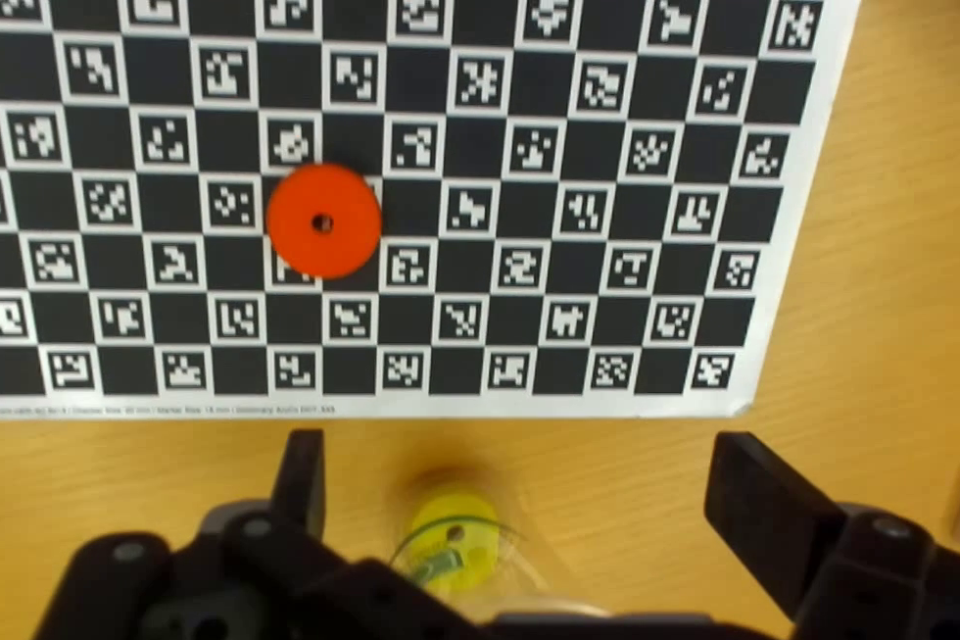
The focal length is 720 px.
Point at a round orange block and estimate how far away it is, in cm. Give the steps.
Pixel: (322, 207)
Opposite edges: (267, 221), (380, 221)
Size in pixels = 380 − 267 = 113 px
Actual size ≈ 3.6 cm
Distance from the camera = focal length × actual size ÷ size in pixels = 720 × 3.6 ÷ 113 = 22.9 cm
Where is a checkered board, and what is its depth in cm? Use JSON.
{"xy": [579, 138], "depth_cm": 23.7}
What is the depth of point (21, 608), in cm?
29.9
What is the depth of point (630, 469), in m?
0.298
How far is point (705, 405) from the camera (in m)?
0.282
